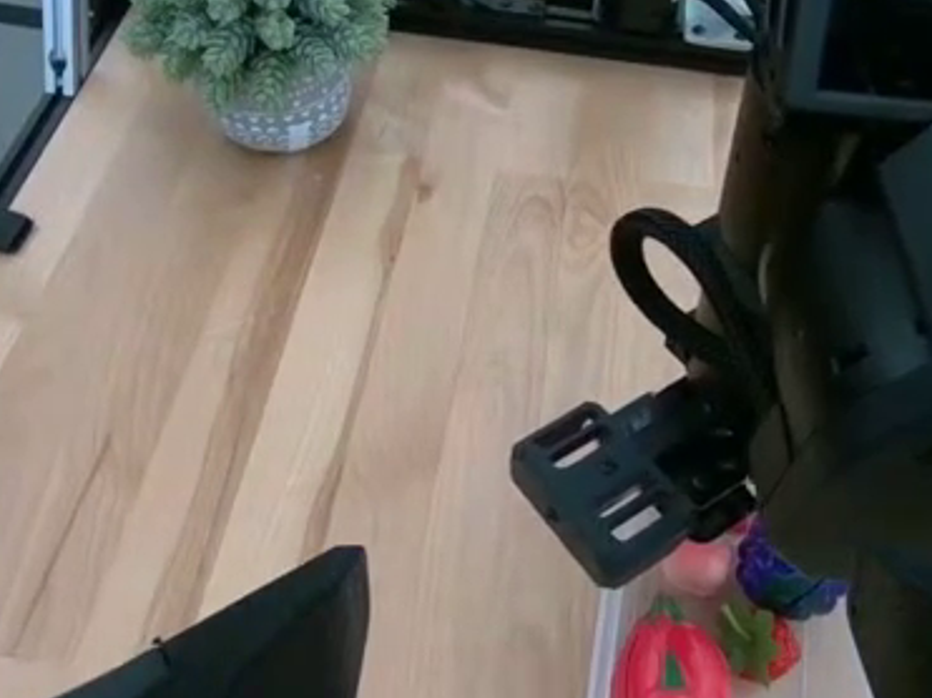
Is 'go left' good advice for getting the gripper to the small strawberry at (757, 633), judging by the camera view?
No
If a perception system reported the red fruit at (671, 674)'s side relative to the gripper in the camera view without error, which side would it report, left or right?
Right
